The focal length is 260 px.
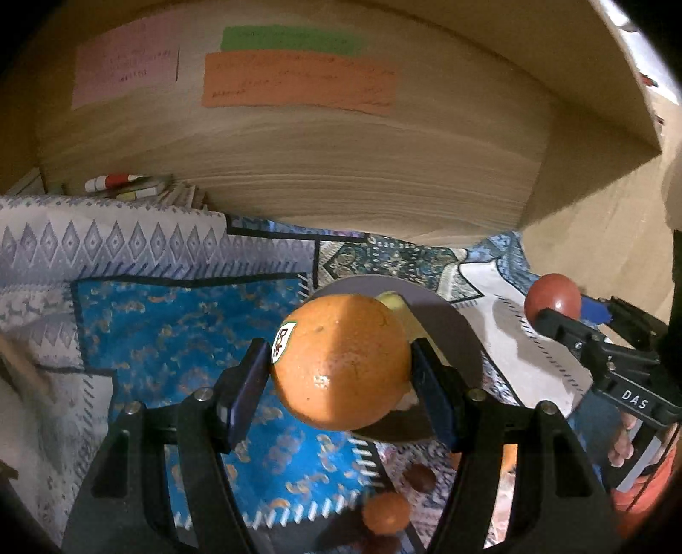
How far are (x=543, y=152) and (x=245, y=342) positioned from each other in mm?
535

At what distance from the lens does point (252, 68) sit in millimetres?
187

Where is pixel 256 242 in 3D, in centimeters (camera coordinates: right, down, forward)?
(-8.8, -3.4, 26.2)

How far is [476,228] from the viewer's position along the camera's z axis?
401 mm

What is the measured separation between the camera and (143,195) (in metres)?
0.19

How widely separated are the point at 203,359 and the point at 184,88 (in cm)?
26.6

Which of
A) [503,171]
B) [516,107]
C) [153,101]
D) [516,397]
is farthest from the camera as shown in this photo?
[503,171]

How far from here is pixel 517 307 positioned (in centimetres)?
33.0

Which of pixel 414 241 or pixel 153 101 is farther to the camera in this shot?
pixel 414 241

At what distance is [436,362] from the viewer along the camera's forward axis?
3.61 inches

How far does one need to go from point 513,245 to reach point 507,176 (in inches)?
5.15

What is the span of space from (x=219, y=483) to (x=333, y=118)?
0.30 meters

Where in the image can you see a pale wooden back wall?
[341, 171]

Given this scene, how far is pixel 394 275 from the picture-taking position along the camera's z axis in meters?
0.37

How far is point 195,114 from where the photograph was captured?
19.9cm

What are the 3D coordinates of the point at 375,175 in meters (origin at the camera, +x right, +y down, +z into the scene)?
(0.042, -0.121, 0.303)

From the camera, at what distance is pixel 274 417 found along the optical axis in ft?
0.60

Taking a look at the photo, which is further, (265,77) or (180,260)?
(265,77)
